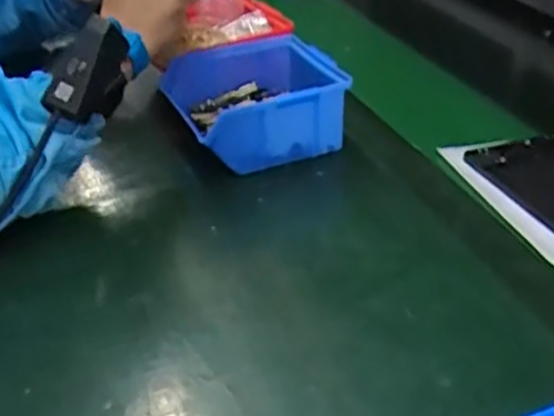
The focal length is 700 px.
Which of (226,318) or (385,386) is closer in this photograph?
(385,386)

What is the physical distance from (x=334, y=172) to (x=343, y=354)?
20.8 cm

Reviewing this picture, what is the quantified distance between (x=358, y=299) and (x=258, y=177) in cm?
15.9

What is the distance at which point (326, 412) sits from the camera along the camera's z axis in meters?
0.369

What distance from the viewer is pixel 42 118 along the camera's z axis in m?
0.478

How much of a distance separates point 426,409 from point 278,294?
0.127 m

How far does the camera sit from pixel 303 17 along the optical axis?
1.048 meters

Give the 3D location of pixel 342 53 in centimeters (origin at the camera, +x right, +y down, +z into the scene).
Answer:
(9.7, -23.0, 104.8)

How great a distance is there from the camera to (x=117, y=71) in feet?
1.673

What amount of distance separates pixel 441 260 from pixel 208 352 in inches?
6.80

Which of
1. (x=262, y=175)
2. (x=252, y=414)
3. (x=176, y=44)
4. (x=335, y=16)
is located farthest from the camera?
(x=335, y=16)

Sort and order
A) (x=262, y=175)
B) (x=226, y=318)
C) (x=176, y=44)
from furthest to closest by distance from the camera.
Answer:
(x=176, y=44)
(x=262, y=175)
(x=226, y=318)

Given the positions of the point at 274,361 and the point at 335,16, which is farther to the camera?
the point at 335,16

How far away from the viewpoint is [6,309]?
477 mm

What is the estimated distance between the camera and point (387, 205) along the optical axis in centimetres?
53.7

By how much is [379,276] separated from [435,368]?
3.42 inches

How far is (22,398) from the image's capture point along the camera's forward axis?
38.8cm

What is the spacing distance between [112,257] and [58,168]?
74 mm

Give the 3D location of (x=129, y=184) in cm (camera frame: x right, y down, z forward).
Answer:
(-12.0, -1.9, 57.2)

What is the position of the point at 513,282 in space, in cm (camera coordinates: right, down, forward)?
(15.1, 4.8, 44.9)

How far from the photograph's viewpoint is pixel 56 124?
1.582ft

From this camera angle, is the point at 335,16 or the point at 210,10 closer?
the point at 210,10

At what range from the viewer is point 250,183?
56.3 cm
